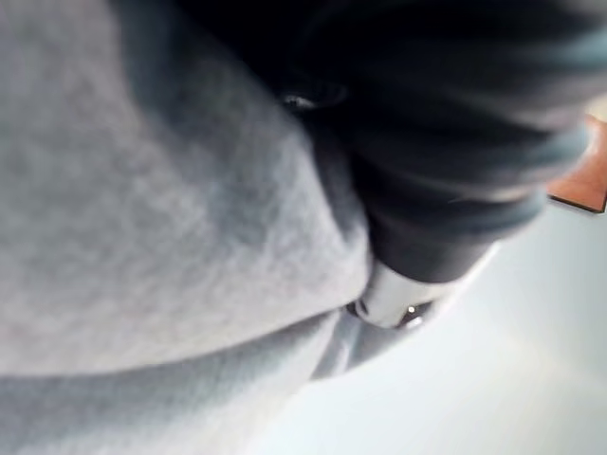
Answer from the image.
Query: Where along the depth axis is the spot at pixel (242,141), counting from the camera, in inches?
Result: 1.8
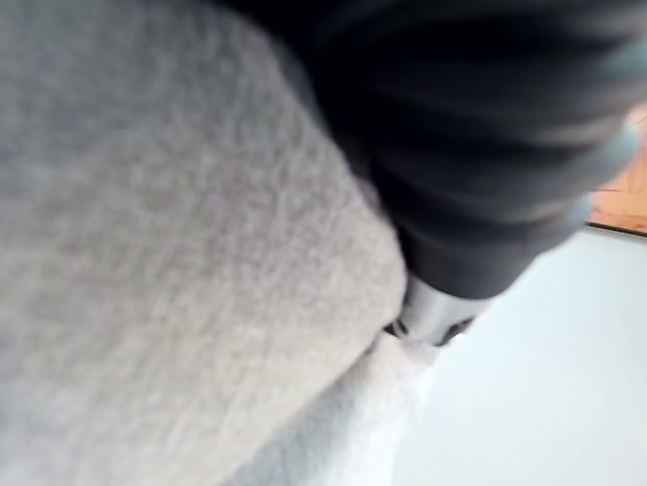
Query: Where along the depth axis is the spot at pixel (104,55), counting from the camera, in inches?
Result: 1.6
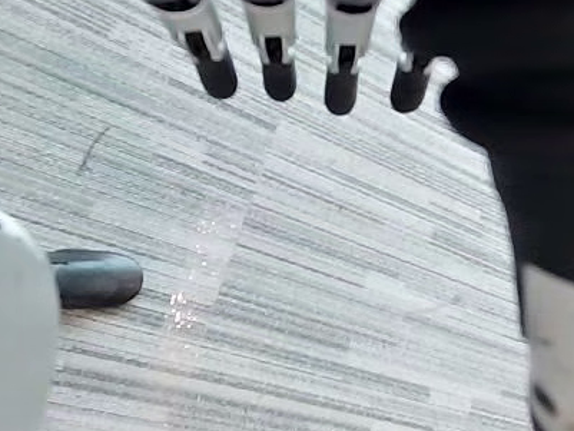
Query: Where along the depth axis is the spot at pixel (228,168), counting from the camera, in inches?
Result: 24.6
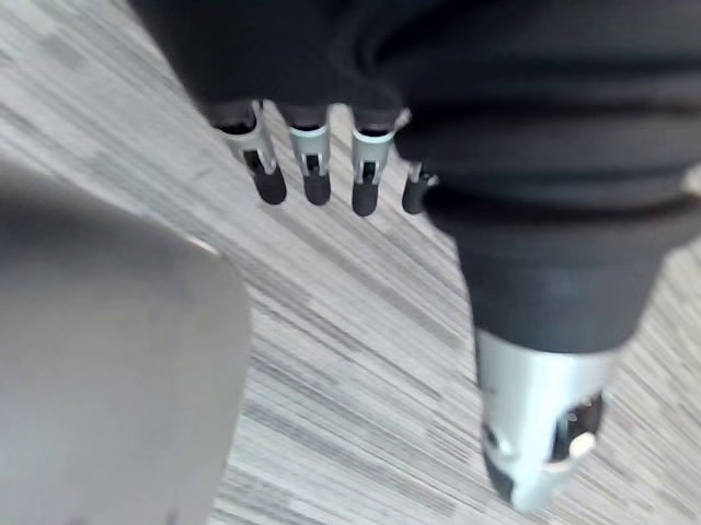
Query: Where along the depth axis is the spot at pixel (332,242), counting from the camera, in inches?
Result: 23.6
